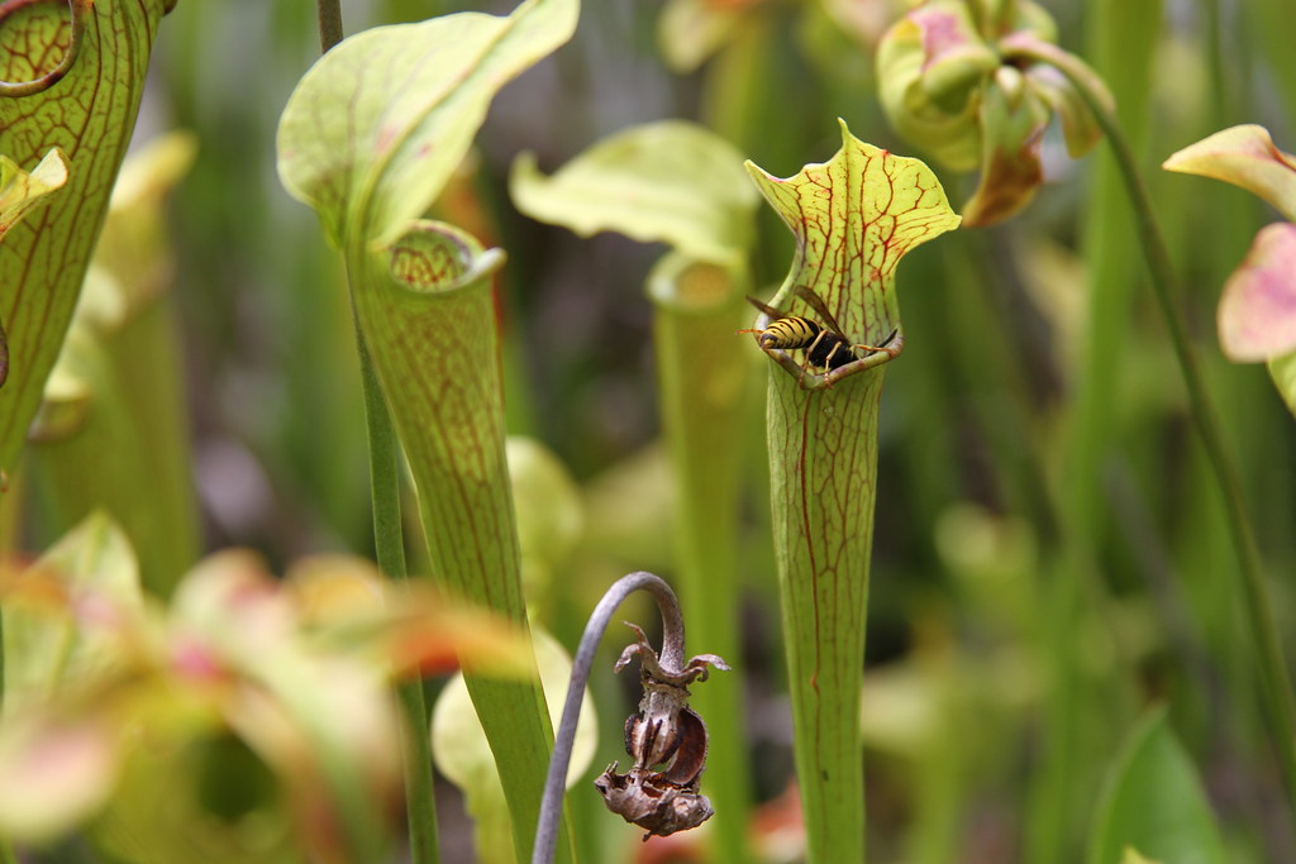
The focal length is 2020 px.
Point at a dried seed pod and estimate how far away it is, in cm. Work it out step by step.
Position in the image: (661, 746)
Endpoints: (656, 831), (668, 655)
Apparent size = √((668 - 656)² + (831 - 655)²) = 176 px
True size ≈ 2.6 cm
Depth = focal length × true size / apparent size = 2020 × 2.6 / 176 = 29.8 cm
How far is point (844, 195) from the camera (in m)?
0.299
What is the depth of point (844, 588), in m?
0.320
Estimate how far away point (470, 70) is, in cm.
29.0
